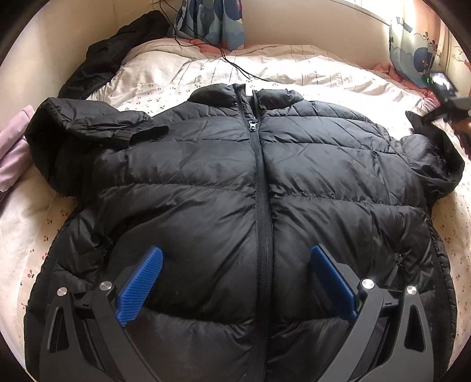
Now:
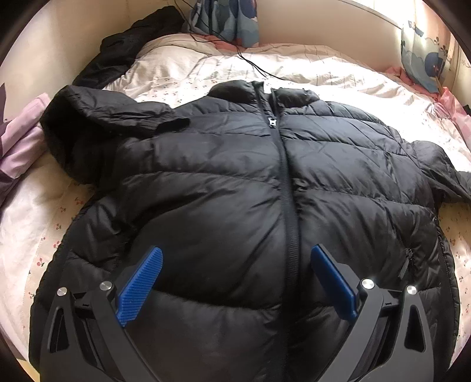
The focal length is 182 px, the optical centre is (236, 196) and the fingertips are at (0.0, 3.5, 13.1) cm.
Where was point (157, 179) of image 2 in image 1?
[130, 191]
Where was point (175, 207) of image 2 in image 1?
[147, 219]
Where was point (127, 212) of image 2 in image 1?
[104, 225]
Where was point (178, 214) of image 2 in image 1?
[149, 226]
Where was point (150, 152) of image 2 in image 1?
[124, 164]
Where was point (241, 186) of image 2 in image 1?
[211, 196]
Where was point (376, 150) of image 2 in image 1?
[361, 150]
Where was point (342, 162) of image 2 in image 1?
[323, 165]
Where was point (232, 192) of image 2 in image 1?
[201, 203]
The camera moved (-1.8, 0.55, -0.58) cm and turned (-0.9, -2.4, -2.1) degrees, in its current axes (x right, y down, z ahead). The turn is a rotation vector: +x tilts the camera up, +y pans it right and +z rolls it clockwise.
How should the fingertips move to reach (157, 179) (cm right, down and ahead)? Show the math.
In image 1: (130, 191)
Lens distortion: too large to triangulate
Estimated depth ≈ 15.8 cm
Right of the camera ≈ -7.3 cm
Down from the camera ≈ -1.7 cm
Offset = (right, down, depth) - fingertips = (-7.3, -1.7, 15.8) - (0.0, 3.5, 13.1) = (-7.3, -5.2, 2.7) cm
Would the fingertips close on that exact spot? no
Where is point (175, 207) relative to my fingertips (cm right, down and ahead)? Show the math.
In image 1: (147, 219)
Lens distortion: too large to triangulate
Estimated depth ≈ 14.3 cm
Right of the camera = (x - centre x) × depth / focal length = (175 - 236) × 14.3 / 182 = -4.8 cm
Down from the camera = (y - centre y) × depth / focal length = (207 - 196) × 14.3 / 182 = 0.9 cm
Offset = (right, down, depth) - fingertips = (-4.8, 0.9, 14.3) - (0.0, 3.5, 13.1) = (-4.8, -2.6, 1.2) cm
Would the fingertips close on that exact spot? no
